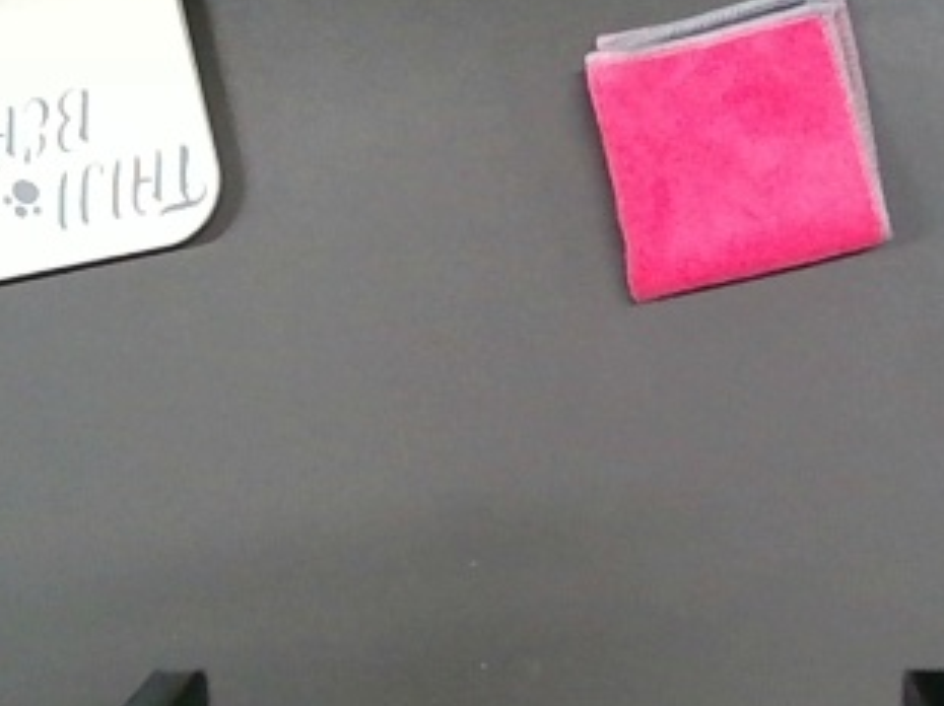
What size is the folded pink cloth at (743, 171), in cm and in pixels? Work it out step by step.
True size ≈ 12.2 cm
Edges: (709, 13), (766, 275)
Size in the image = √((766 - 709)² + (275 - 13)²) = 268 px
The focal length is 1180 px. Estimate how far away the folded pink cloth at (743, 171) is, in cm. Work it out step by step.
Distance = focal length · true size / size in the image = 1180 · 12.2 / 268 = 53.7 cm
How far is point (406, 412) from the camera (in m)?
0.58
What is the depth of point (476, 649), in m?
0.59
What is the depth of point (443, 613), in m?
0.59
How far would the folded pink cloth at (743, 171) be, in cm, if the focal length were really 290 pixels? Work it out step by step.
Distance = focal length · true size / size in the image = 290 · 12.2 / 268 = 13.2 cm
